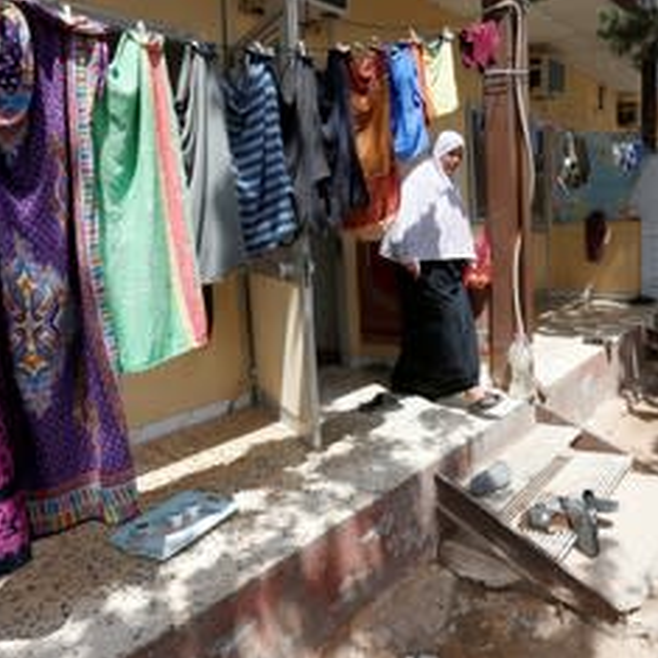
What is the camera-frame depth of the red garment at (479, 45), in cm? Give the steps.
Edges: (481, 20), (481, 71)
Physical size across the line of sight: about 30.0 cm
Size in pixels = 71 - 20 = 51 px
Focal length: about 630 px
Distance from the camera = focal length * physical size / size in pixels = 630 * 30.0 / 51 = 370.6 cm
